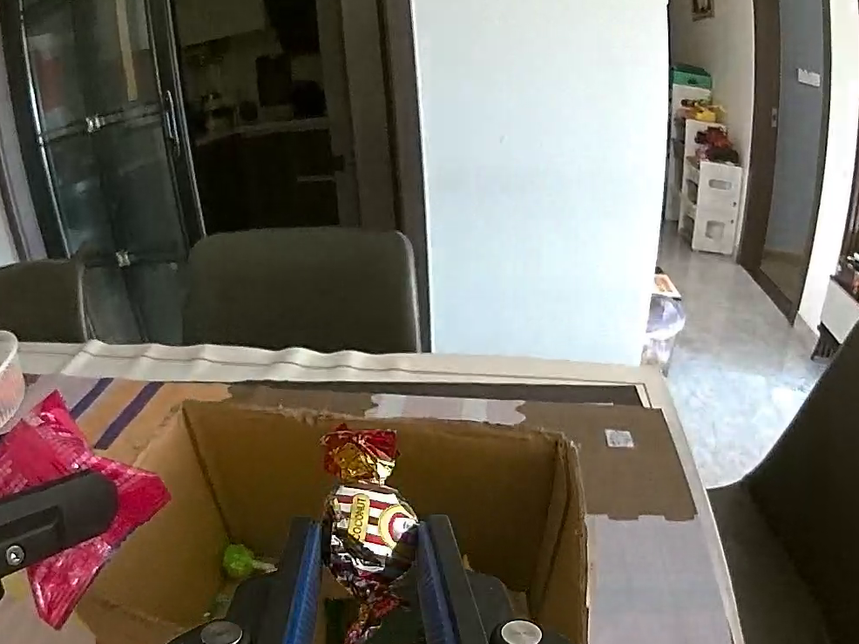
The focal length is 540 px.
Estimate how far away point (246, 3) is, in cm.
278.5
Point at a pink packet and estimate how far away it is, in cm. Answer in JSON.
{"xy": [43, 446], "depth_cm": 13.8}
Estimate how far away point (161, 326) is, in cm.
189.9
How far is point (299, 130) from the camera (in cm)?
303.2
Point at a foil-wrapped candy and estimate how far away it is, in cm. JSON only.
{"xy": [368, 520], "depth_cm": 12.0}
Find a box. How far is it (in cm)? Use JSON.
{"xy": [241, 470], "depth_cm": 33.5}
